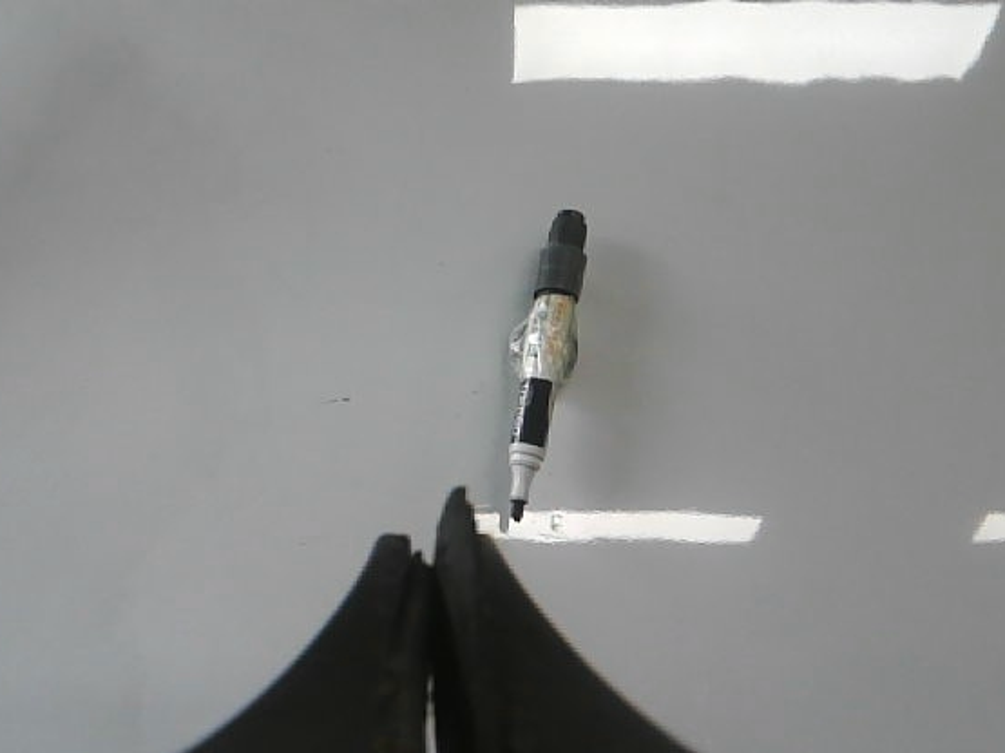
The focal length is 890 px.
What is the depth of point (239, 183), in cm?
40.7
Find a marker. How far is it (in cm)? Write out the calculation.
Location: (542, 359)
Edges: (511, 363), (572, 369)
Span in the image = √((572 − 511)² + (369 − 363)²) = 61 px
Physical span ≈ 2.6 cm
Depth = focal length × physical span ÷ span in the image = 890 × 2.6 ÷ 61 = 37.9 cm
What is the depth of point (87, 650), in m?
0.36
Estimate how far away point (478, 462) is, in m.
0.38
